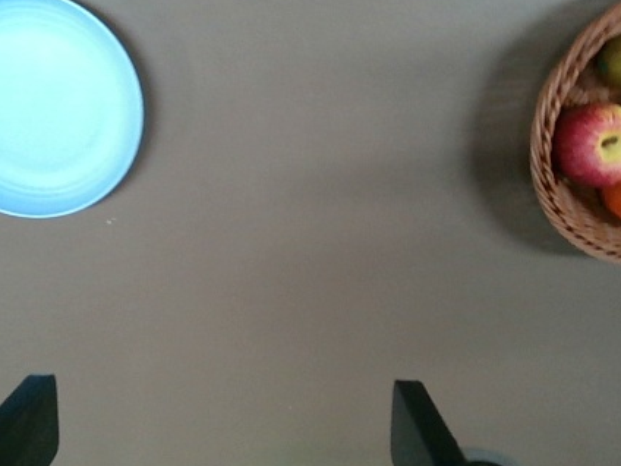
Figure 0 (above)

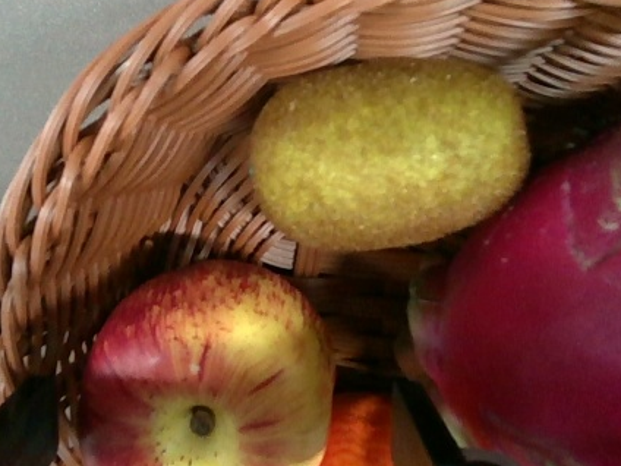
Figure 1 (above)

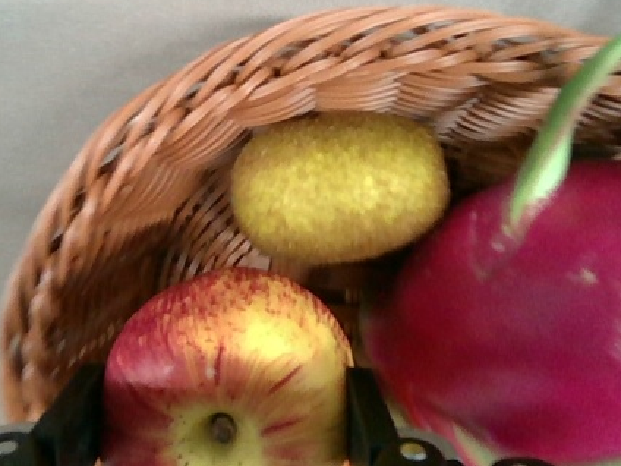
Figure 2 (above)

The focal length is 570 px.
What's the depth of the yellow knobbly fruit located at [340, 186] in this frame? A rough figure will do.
6 inches
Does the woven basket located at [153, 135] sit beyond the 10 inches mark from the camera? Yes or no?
No
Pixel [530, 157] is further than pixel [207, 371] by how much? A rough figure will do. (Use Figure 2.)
1 inch
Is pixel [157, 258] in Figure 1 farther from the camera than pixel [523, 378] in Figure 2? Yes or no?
Yes
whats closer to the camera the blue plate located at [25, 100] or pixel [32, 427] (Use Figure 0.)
Pixel [32, 427]
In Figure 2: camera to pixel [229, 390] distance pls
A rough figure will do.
5 inches
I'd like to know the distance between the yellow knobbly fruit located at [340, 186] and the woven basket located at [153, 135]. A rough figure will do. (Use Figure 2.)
2 inches
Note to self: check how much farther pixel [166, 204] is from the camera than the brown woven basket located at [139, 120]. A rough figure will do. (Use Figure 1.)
2 inches
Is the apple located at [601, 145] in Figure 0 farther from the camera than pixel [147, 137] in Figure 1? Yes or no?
Yes
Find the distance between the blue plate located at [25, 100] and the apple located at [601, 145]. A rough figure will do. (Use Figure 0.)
19 inches
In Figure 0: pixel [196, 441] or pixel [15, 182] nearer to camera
Pixel [15, 182]
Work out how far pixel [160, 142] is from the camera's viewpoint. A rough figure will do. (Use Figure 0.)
20 inches
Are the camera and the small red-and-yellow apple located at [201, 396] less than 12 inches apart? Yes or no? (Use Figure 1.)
Yes
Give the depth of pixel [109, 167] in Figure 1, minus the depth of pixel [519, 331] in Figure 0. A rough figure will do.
-20 inches
